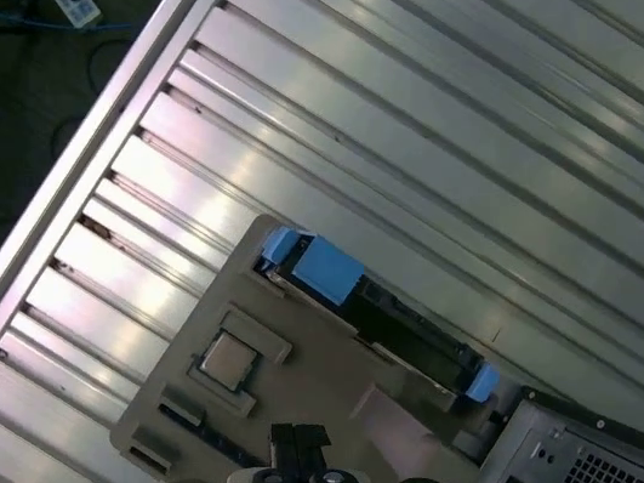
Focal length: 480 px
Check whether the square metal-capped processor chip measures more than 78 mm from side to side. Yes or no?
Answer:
No.
